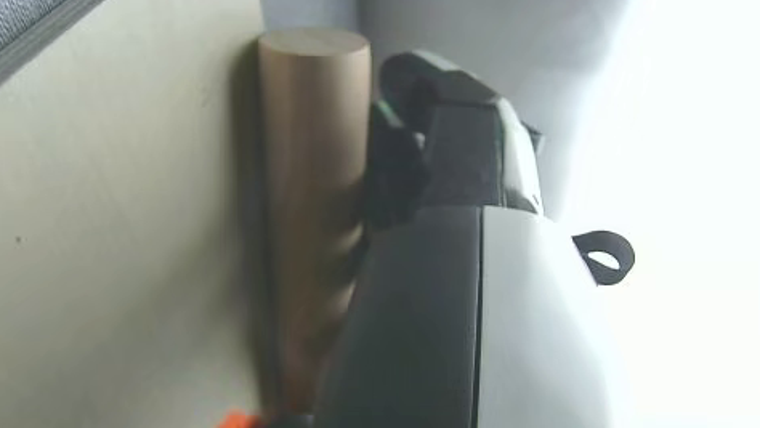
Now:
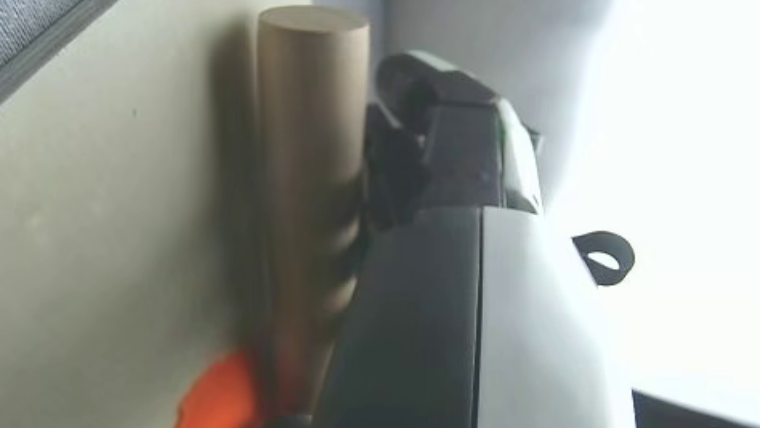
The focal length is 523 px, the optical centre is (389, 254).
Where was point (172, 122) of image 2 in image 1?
[77, 230]
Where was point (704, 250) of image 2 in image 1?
[705, 298]
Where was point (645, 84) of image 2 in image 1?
[646, 129]
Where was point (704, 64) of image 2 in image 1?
[710, 111]
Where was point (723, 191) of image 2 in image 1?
[727, 239]
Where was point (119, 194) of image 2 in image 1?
out of view
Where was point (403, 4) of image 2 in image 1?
[383, 42]
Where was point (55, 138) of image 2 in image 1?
out of view
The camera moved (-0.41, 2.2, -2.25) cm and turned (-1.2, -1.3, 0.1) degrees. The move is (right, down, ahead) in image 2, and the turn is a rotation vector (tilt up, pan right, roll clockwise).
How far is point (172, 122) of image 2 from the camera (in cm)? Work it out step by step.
Match in image 1: (77, 230)
Lens distortion: small
Without the rotation = (77, 230) rotated by (1.2, 1.3, -0.1) degrees = (92, 220)
Parallax in y = 220 − 122 = 98 px
Pixels from centre = 220 − 254 = -34 px
Depth = (focal length × move down − pixels from centre × move ahead) ÷ parallax = (523 × 2.2 − (-34) × (-2.25)) ÷ 98 = (1150.6 − 76.5) ÷ 98 = 1074.1 ÷ 98 = 11.0 cm
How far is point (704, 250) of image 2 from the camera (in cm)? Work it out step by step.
Match in image 1: (705, 298)
Lens distortion: small
Without the rotation = (705, 298) rotated by (1.2, 1.3, -0.1) degrees = (721, 287)
Parallax in y = 287 − 250 = 37 px
Pixels from centre = 287 − 254 = 33 px
Depth = (focal length × move down − pixels from centre × move ahead) ÷ parallax = (523 × 2.2 − 33 × (-2.25)) ÷ 37 = (1150.6 − (-74.25)) ÷ 37 = 1224.85 ÷ 37 = 33.1 cm
